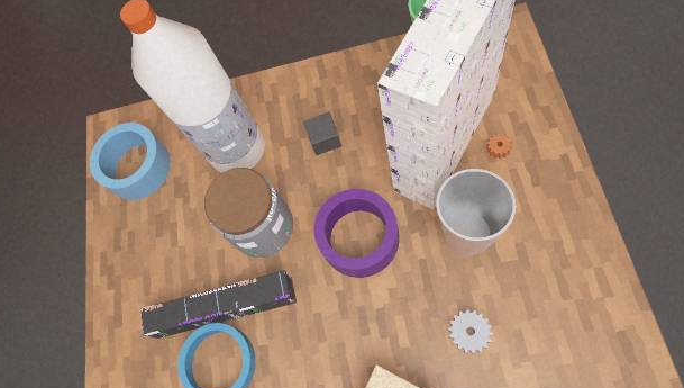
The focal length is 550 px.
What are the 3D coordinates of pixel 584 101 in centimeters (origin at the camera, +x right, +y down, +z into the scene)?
(62.0, -23.8, 145.5)

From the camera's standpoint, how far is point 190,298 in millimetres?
686

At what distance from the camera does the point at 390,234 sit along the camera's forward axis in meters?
0.672

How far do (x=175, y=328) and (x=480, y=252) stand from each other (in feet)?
1.283

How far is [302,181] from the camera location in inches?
30.14

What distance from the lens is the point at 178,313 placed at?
0.682m

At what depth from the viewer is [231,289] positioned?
2.240 feet

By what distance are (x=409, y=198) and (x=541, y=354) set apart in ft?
0.787

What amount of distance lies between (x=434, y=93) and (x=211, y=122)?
28.9cm

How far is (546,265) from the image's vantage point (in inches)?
26.87

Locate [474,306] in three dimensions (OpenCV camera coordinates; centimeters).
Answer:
(15.8, 13.5, 67.7)

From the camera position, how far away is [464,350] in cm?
65.4

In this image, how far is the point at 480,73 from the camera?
23.30 inches

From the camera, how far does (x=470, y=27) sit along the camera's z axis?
492 millimetres

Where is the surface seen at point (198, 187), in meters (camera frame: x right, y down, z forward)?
(-0.210, -0.010, 0.786)
